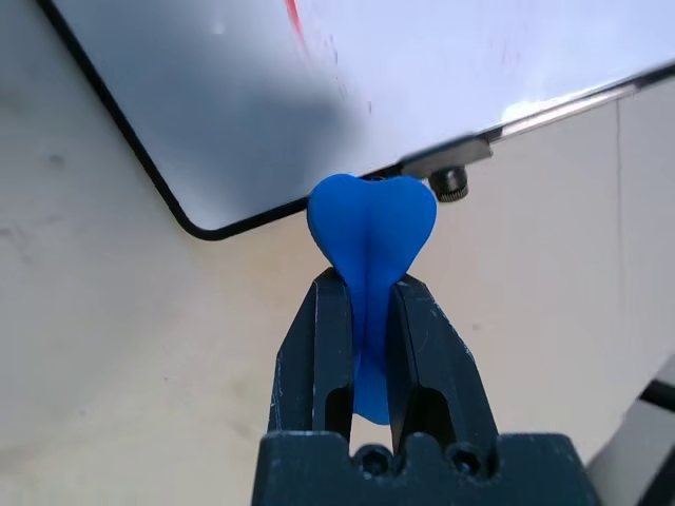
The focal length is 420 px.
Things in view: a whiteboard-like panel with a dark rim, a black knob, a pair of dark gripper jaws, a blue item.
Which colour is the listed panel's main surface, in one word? White
distance from camera to point (389, 357)? Reply in plain English. About 10.5 cm.
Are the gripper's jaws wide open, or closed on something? They are closed on something, pinching it between them.
Please tell me the depth of the spot at (369, 233) as seen from the camera. Reply in plain English. It's 10.9 cm away.
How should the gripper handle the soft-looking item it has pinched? Hold it gently but firmly so it doesn't slip out or get squashed more than needed.
Which of these two is further from the camera: point (270, 349), point (349, 280)? Reply in plain English. The more distant is point (270, 349).
